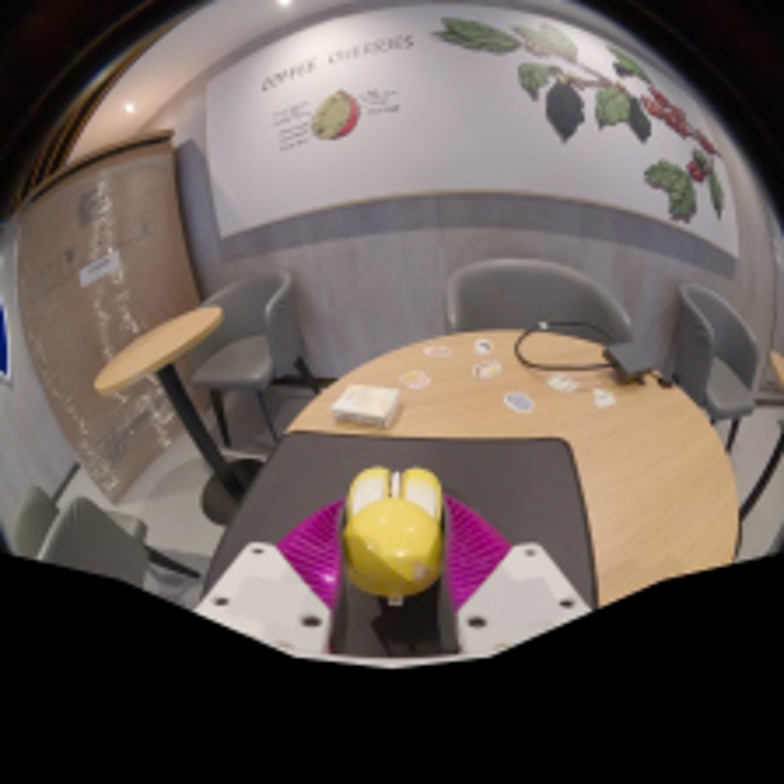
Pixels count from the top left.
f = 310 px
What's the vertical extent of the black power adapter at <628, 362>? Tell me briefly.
It's 1.5 inches tall.

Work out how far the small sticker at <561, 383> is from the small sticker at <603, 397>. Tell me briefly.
Just about 2.3 inches.

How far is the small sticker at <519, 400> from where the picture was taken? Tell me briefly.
The depth is 12.9 inches.

